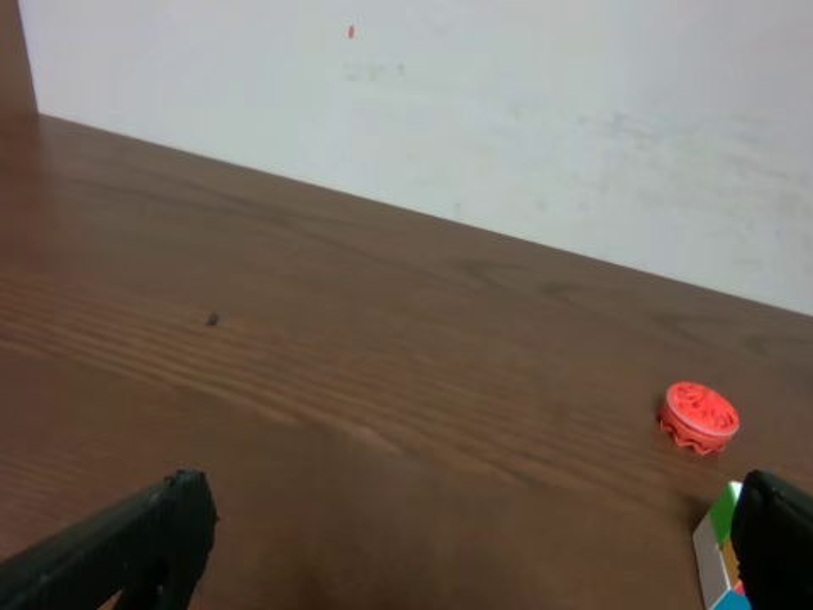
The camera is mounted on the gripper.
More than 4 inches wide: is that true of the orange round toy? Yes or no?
no
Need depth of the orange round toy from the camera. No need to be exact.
The depth is 15 inches.
